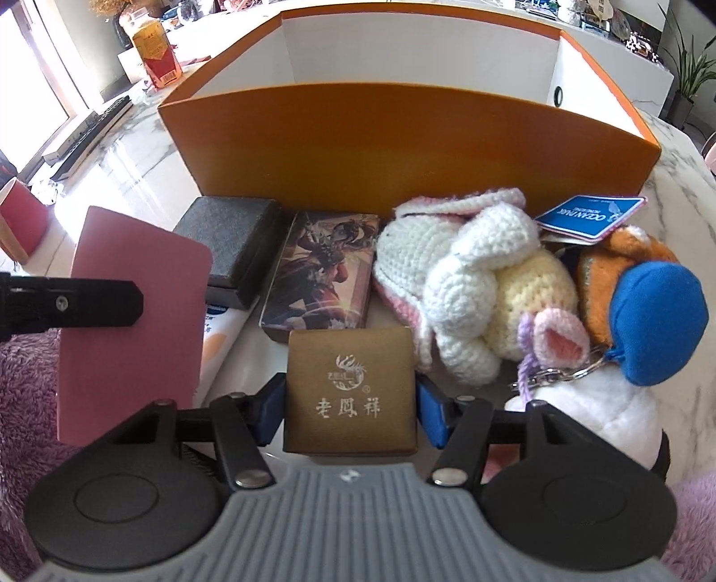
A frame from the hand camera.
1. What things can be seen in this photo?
There is a large open box, several smaller boxes, some crocheted and plush toys, a blue tag, a pink card-like piece, a mug, a bottle, a plant and a gripper.
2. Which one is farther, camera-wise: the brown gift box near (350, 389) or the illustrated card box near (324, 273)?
The illustrated card box.
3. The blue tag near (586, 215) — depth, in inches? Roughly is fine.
5 inches.
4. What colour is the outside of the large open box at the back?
The outside of the large open box is orange-brown.
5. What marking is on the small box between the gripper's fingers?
A pale emblem with Chinese characters below it
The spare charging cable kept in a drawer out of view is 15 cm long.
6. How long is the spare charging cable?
The spare charging cable is 15 cm long.
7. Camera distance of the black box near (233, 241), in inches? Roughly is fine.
8 inches.
